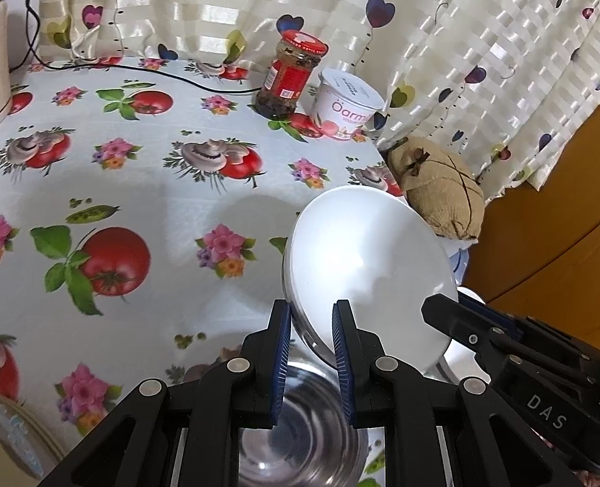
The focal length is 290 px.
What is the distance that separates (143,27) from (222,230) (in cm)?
39.1

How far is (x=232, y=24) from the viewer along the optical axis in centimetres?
37.9

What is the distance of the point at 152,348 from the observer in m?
0.19

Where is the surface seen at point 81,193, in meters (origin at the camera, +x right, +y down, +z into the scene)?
(-0.221, -0.048, 0.227)

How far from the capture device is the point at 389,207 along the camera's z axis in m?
0.18

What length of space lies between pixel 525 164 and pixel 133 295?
96.2 centimetres

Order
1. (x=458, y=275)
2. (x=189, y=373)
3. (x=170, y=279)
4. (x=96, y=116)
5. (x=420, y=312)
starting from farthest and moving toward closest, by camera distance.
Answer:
(x=458, y=275), (x=96, y=116), (x=170, y=279), (x=189, y=373), (x=420, y=312)

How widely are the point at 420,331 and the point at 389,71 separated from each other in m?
0.47

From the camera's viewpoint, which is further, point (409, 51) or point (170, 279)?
point (409, 51)

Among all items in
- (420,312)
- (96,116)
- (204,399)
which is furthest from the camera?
(96,116)

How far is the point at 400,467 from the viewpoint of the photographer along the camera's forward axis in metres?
0.04

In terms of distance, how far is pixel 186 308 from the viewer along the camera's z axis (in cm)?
22.1

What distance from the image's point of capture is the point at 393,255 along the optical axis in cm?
18.7

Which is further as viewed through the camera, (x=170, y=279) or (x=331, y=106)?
(x=331, y=106)

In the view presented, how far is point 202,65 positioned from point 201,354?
0.48 m

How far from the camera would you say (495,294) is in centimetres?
85.3

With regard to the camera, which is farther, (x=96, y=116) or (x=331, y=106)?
(x=331, y=106)

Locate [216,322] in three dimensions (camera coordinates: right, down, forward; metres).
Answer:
(-0.069, 0.065, 0.226)

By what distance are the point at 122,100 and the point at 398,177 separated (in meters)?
0.60

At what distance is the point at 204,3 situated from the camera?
32.4 centimetres

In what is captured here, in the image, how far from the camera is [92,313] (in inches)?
7.21

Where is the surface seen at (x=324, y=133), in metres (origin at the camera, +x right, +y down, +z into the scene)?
(0.039, -0.181, 0.450)

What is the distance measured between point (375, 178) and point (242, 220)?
239 millimetres
